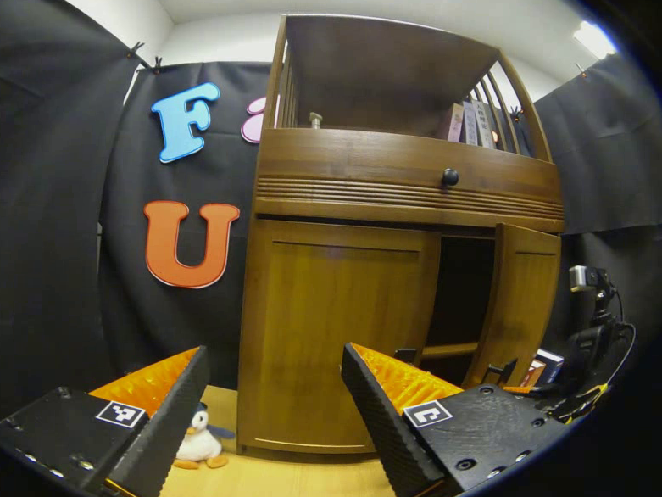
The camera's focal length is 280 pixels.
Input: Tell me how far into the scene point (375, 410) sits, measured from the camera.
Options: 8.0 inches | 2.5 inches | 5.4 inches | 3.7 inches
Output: 3.7 inches
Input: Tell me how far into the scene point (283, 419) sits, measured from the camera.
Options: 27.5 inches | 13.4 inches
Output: 13.4 inches
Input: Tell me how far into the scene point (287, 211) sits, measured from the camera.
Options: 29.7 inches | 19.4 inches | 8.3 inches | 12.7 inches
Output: 12.7 inches
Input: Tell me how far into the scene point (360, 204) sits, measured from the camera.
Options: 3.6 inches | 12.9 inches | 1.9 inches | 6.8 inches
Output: 12.9 inches
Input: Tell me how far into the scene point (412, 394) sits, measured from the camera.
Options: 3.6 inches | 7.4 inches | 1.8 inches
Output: 3.6 inches
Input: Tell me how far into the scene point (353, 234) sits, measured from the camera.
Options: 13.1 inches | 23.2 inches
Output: 13.1 inches
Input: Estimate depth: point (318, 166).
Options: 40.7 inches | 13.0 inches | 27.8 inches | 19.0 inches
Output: 13.0 inches
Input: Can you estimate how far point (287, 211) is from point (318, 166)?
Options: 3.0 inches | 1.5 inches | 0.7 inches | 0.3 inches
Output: 3.0 inches
